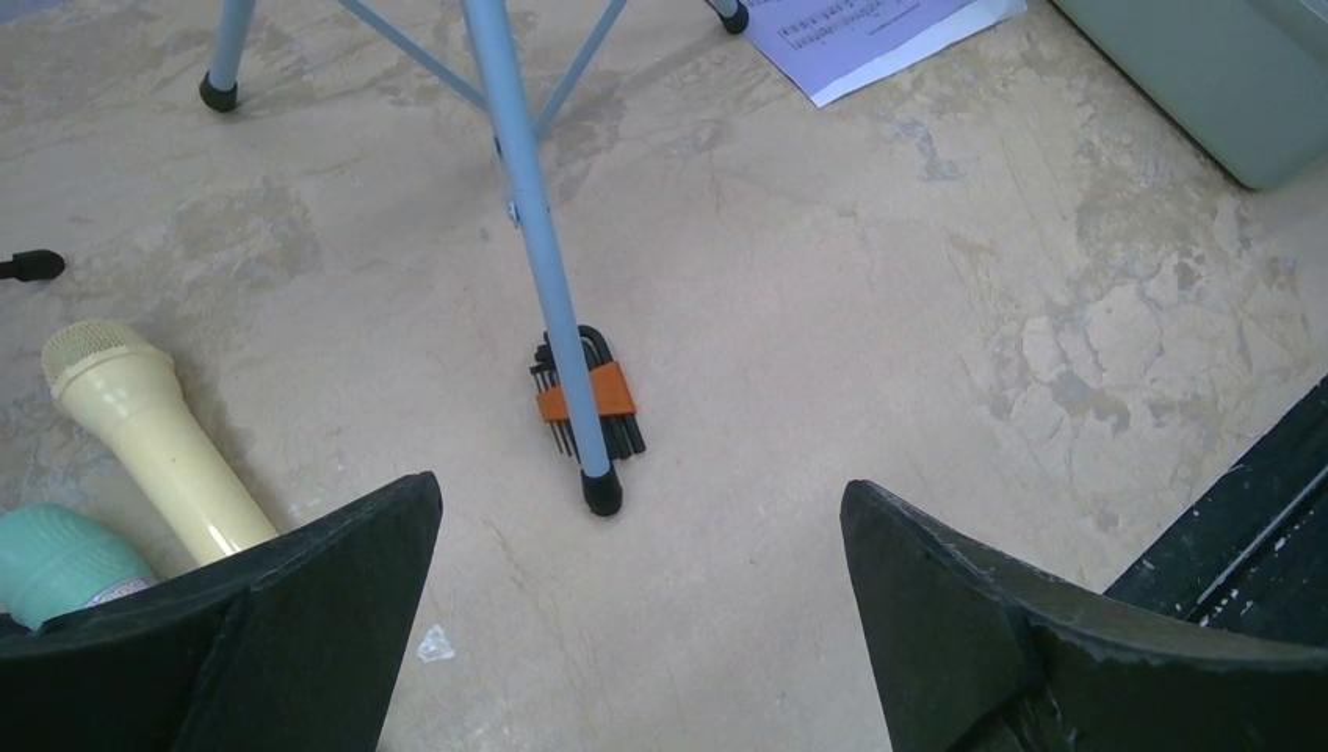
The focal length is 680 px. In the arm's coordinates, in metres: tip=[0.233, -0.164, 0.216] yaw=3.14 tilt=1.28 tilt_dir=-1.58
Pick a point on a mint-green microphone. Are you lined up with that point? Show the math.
Mint-green microphone: pixel (71, 564)
Spot straight below the gripper: (642, 608)
Error right in the picture ~ -0.247 m
Error up in the picture ~ 0.010 m
Picture right, in the arm's axes = (cos(yaw), sin(yaw)) = (cos(3.14), sin(3.14)) = (-1.000, 0.002)
Picture up, in the arm's axes = (-sin(yaw), cos(yaw)) = (-0.002, -1.000)
Move = error right * picture right + error up * picture up = -0.247 * (-1.000, 0.002) + 0.010 * (-0.002, -1.000) = (0.247, -0.010) m
New position = tip + move = (0.233, -0.164) + (0.247, -0.010) = (0.480, -0.174) m
Length of the move = sqrt(0.247**2 + (-0.010)**2) = 0.247 m
Lined up (within 0.02 m)? 0.247 >= 0.02, so no
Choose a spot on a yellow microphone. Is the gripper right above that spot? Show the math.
Yellow microphone: pixel (113, 379)
Spot straight below the gripper: (642, 608)
Error right in the picture ~ -0.254 m
Error up in the picture ~ 0.095 m
Picture right, in the arm's axes = (cos(yaw), sin(yaw)) = (cos(3.14), sin(3.14)) = (-1.000, 0.002)
Picture up, in the arm's axes = (-sin(yaw), cos(yaw)) = (-0.002, -1.000)
Move = error right * picture right + error up * picture up = -0.254 * (-1.000, 0.002) + 0.095 * (-0.002, -1.000) = (0.254, -0.096) m
New position = tip + move = (0.233, -0.164) + (0.254, -0.096) = (0.487, -0.260) m
Length of the move = sqrt(0.254**2 + (-0.096)**2) = 0.272 m
Lined up (within 0.02 m)? 0.272 >= 0.02, so no
